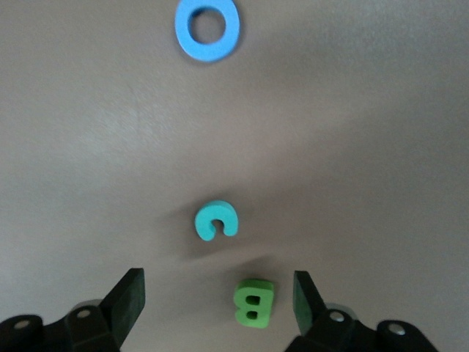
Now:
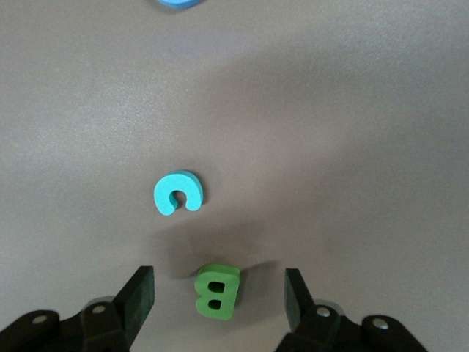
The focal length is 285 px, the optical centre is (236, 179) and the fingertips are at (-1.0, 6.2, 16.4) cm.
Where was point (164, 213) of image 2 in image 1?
[204, 238]
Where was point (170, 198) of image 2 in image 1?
[210, 226]
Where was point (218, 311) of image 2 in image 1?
[255, 320]
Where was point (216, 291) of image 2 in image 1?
[253, 303]
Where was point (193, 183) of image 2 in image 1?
[230, 213]
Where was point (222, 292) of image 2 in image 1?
[258, 305]
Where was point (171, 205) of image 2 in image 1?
[210, 232]
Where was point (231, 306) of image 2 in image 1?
[267, 316]
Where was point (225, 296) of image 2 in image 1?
[261, 308]
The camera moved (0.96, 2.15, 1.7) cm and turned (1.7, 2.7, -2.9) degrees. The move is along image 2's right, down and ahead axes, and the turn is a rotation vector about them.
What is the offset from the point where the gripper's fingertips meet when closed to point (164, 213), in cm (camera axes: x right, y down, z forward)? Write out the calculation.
In image 1: (204, 238)
Lens distortion: small
With the camera's turn undone = (204, 238) rotated by (-1.7, -2.7, 2.9) degrees = (187, 245)
Parallax in y = 245 - 213 = 32 px
Pixels from centre = 245 - 179 = 66 px
Depth = (focal length * move down - pixels from centre * move ahead) / parallax = (285 * 2.15 - 66 * 1.7) / 32 = (612.75 - 112.2) / 32 = 500.55 / 32 = 15.6 cm
Right of the camera = (x - centre x) * depth / focal length = (164 - 236) * 15.6 / 285 = -3.9 cm
Down from the camera = (y - centre y) * depth / focal length = (213 - 179) * 15.6 / 285 = 1.9 cm
From the fingertips = (right, down, depth) - fingertips = (-3.9, 1.9, 15.6) - (-1.0, 6.2, 16.4) = (-2.9, -4.3, -0.8) cm
Between the fingers? no
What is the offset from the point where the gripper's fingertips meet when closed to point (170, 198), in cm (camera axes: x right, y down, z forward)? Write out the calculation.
In image 1: (210, 226)
Lens distortion: small
With the camera's turn undone = (210, 226) rotated by (-1.7, -2.7, 2.9) degrees = (194, 233)
Parallax in y = 233 - 198 = 35 px
Pixels from centre = 233 - 179 = 54 px
Depth = (focal length * move down - pixels from centre * move ahead) / parallax = (285 * 2.15 - 54 * 1.7) / 35 = (612.75 - 91.8) / 35 = 520.95 / 35 = 14.9 cm
Right of the camera = (x - centre x) * depth / focal length = (170 - 236) * 14.9 / 285 = -3.5 cm
Down from the camera = (y - centre y) * depth / focal length = (198 - 179) * 14.9 / 285 = 1.0 cm
From the fingertips = (right, down, depth) - fingertips = (-3.5, 1.0, 14.9) - (-1.0, 6.2, 16.4) = (-2.5, -5.2, -1.5) cm
Between the fingers? no
